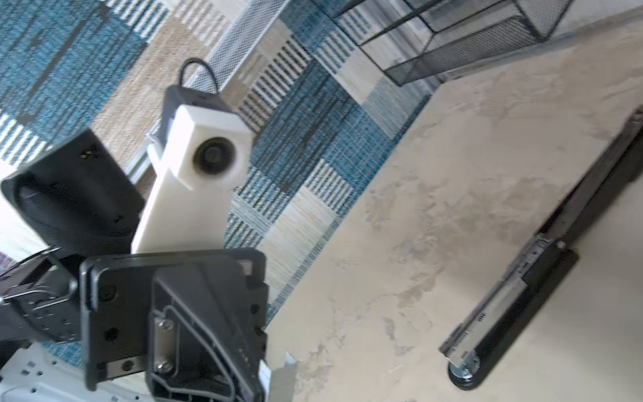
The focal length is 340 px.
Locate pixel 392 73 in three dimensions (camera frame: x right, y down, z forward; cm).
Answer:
(13.3, -22.5, 69.9)

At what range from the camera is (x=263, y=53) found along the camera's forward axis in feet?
2.419

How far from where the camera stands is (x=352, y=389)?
0.418 metres

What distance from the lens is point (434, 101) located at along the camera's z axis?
76.4cm

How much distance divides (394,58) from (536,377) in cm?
70.0

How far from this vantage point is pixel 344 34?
0.787 meters

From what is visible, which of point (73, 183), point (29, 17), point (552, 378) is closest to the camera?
point (73, 183)

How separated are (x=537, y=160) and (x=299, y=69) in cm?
50.0

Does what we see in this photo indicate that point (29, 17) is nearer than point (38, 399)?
No

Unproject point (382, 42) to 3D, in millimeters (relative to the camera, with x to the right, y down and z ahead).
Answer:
(132, -326, 814)

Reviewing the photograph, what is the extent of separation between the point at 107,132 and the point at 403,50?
64.6 centimetres

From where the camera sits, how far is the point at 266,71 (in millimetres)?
743

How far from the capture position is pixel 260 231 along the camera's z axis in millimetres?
771

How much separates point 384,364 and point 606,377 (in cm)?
21.5

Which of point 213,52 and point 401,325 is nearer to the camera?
point 401,325

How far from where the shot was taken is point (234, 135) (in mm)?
161

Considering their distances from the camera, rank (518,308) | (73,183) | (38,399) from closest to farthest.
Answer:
(73,183)
(518,308)
(38,399)

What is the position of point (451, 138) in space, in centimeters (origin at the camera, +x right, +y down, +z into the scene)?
(21.9, -9.7, 61.6)

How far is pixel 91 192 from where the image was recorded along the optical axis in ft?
0.696

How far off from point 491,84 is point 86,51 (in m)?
0.721

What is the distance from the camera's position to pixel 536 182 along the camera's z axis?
0.409 metres

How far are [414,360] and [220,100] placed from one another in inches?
12.92
